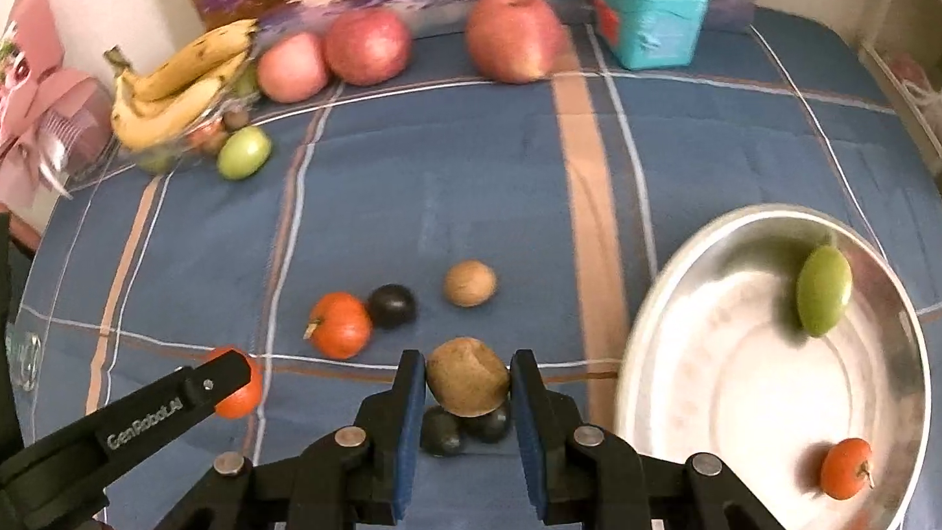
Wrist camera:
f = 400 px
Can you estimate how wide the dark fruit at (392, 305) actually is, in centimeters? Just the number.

2.7

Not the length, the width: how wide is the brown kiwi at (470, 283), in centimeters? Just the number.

2.8

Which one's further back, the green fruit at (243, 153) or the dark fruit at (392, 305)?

green fruit

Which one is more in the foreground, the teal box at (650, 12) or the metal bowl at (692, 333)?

metal bowl

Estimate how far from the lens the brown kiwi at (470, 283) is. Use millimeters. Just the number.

204

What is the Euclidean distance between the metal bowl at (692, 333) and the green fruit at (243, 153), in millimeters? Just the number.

343

